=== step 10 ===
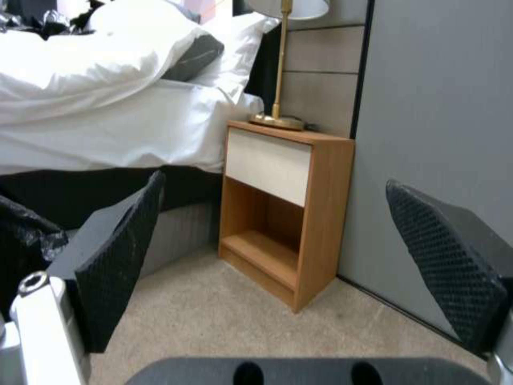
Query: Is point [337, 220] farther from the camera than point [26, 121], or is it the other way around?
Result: It would be point [337, 220].
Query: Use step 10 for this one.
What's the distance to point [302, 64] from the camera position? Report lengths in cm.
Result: The camera is 106.0 cm from point [302, 64].
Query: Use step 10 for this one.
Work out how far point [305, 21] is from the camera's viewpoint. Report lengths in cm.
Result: Somewhere near 102.8 cm.
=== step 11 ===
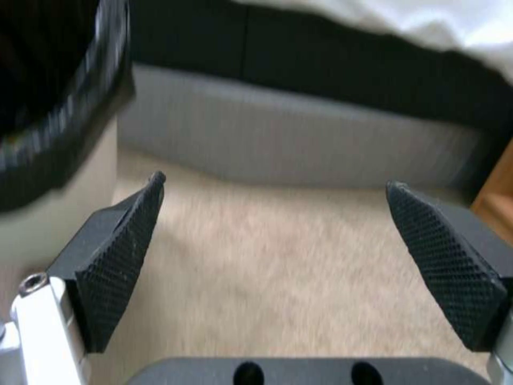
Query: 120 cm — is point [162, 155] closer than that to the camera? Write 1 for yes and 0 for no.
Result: 1
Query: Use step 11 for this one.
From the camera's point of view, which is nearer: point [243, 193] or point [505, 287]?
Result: The closer one is point [505, 287].
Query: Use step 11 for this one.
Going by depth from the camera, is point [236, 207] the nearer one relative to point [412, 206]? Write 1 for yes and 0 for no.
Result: 0
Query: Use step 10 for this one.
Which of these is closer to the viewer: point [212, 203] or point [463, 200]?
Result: The closer one is point [463, 200].
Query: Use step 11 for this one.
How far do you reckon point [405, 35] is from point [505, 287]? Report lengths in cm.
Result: It comes to 58.1 cm.
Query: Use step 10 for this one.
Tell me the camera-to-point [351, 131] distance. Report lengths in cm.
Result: It's about 95.1 cm away.
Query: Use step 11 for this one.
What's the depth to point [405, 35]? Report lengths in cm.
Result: I'd estimate 52.9 cm.
